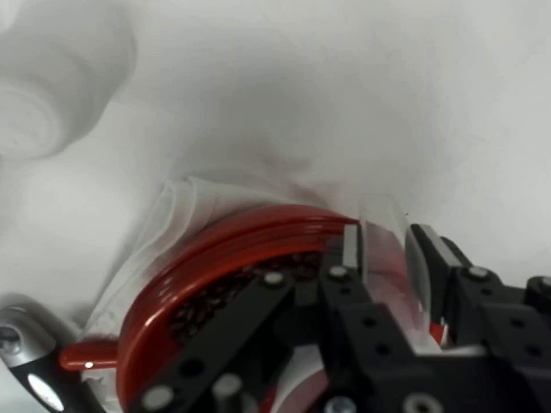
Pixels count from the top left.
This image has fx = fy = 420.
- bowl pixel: (186, 272)
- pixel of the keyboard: Not in the image.
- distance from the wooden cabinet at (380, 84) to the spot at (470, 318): Not in frame.
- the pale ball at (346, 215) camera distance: No pale ball visible.
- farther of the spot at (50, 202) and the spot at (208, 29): The spot at (50, 202).
